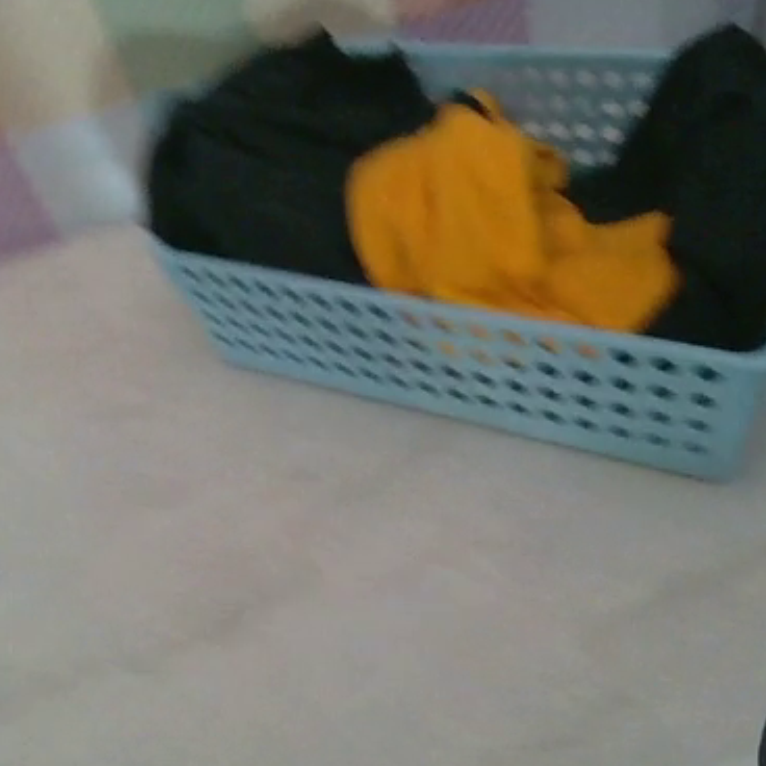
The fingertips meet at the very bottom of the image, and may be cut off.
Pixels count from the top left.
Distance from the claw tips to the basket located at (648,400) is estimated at twenty-six centimetres.
